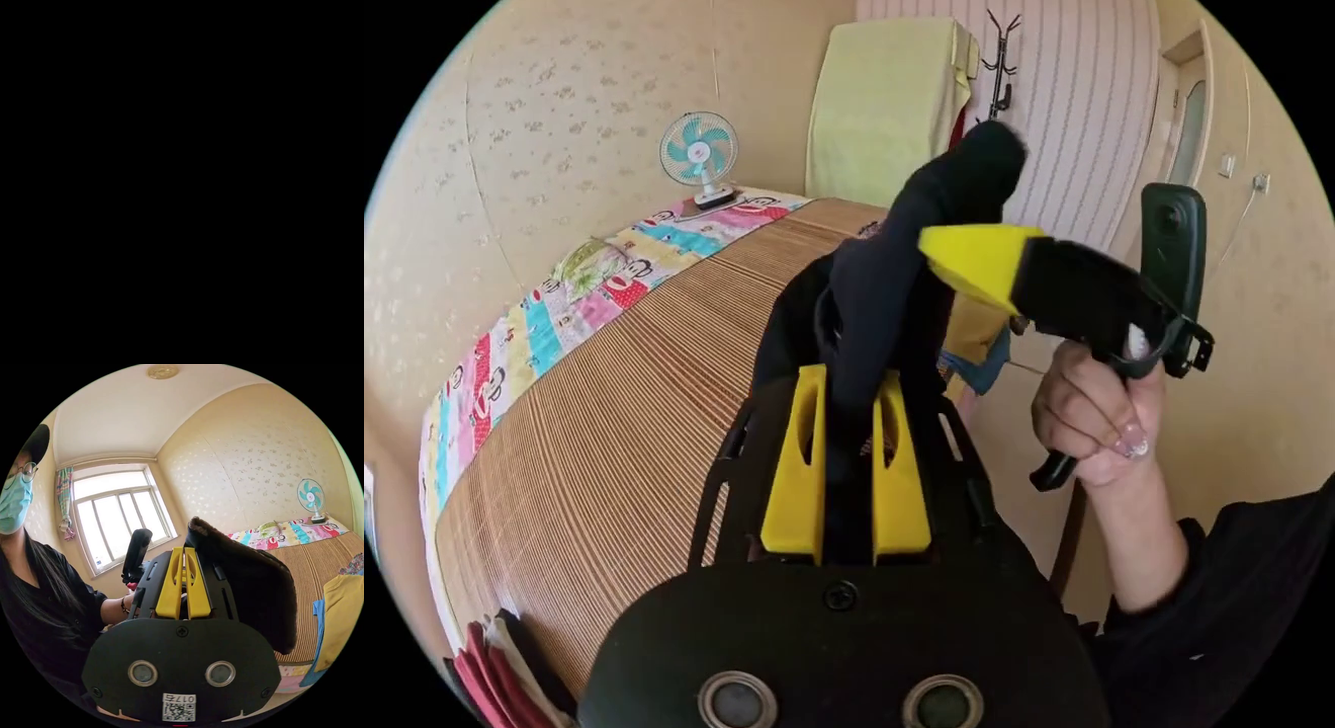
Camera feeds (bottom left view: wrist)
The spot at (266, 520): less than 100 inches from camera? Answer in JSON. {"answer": true}
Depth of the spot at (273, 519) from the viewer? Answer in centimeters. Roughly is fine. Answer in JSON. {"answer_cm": 112}
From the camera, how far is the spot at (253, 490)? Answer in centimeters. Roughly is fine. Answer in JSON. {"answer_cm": 116}
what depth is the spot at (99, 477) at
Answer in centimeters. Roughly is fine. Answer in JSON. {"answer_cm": 155}
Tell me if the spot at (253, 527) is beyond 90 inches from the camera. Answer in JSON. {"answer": false}
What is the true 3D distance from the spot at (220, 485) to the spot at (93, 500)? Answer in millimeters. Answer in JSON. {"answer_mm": 2348}
